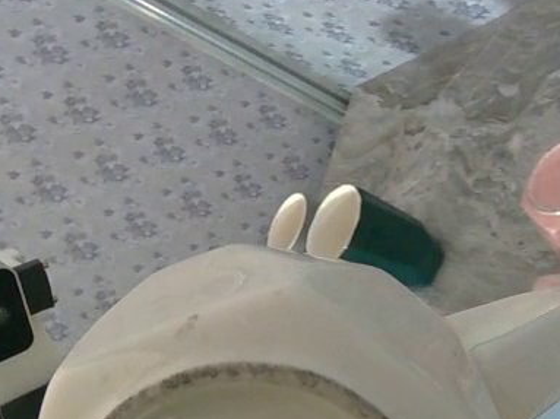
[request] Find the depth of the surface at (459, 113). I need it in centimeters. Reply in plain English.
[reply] Seen from the camera, the surface at (459, 113) lies at a depth of 63.6 cm.
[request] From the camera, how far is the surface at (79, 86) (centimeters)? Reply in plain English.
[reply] The depth of the surface at (79, 86) is 78.1 cm.
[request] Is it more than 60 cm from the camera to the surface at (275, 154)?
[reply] Yes.
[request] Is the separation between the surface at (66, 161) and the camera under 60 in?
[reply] Yes.
